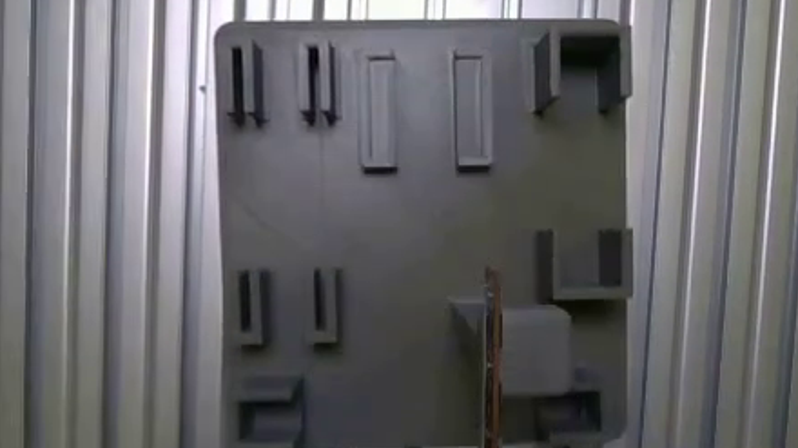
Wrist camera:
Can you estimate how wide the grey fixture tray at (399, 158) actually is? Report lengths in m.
Approx. 0.199 metres.

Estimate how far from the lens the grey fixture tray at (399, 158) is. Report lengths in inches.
Approx. 14.2 inches.

